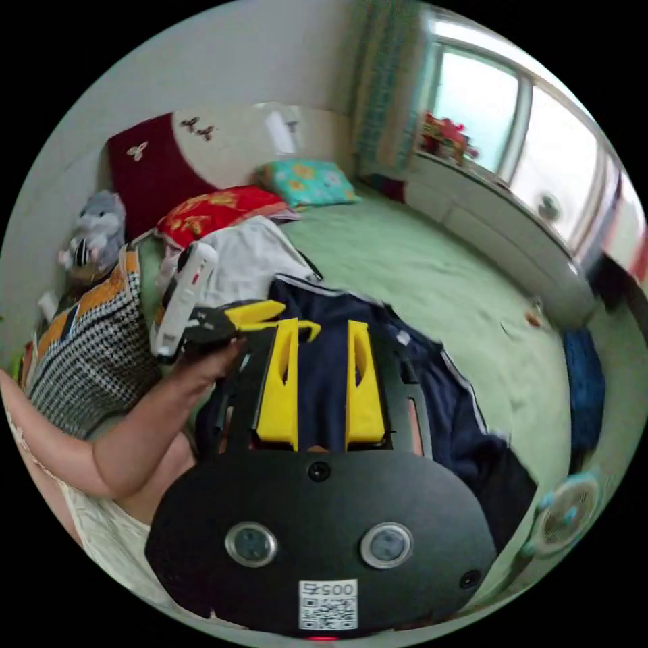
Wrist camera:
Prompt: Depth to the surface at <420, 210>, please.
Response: approximately 105.3cm

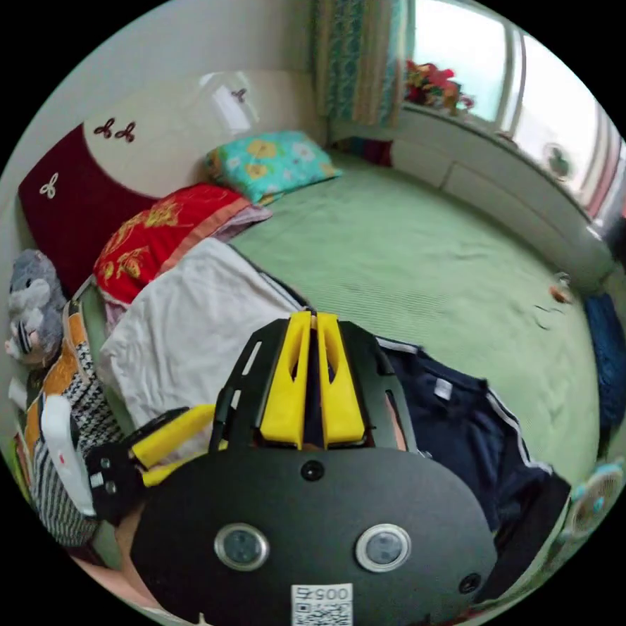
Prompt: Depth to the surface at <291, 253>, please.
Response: approximately 47.6cm

